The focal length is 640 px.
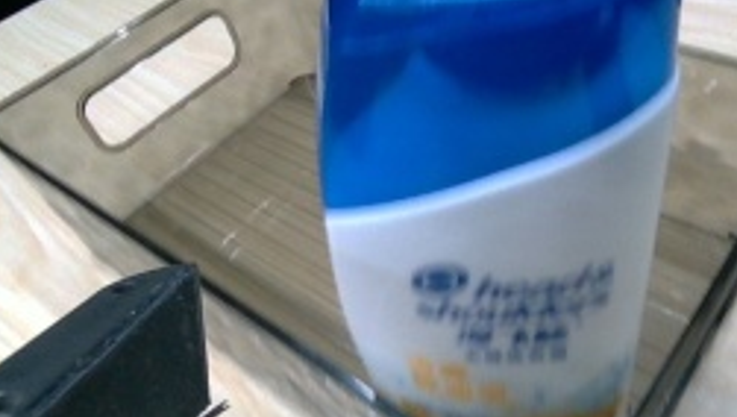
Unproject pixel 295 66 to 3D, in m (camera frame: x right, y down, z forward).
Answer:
(-0.039, -0.078, 0.360)

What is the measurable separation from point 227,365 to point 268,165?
110 millimetres

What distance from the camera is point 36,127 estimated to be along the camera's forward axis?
275 millimetres

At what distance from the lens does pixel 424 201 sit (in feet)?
0.341

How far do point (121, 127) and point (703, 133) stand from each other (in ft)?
1.000

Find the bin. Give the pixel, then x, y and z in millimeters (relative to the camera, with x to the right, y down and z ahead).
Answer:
(154, 77), at (-129, -79, 409)

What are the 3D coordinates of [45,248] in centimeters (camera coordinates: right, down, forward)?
(-15.5, 2.0, 32.5)

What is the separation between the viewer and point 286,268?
0.910ft

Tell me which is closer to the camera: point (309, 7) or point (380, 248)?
point (380, 248)

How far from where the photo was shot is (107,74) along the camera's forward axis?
0.947 feet

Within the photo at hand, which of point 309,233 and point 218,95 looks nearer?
point 309,233

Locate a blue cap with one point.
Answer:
[500,74]

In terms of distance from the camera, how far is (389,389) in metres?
0.141

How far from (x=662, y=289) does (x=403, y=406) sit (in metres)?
0.135

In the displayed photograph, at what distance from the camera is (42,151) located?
0.280 metres

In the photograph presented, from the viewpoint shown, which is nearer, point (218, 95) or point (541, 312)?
point (541, 312)

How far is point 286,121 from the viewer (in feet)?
1.137

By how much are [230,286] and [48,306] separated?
0.086m

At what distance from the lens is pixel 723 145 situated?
22.7 centimetres
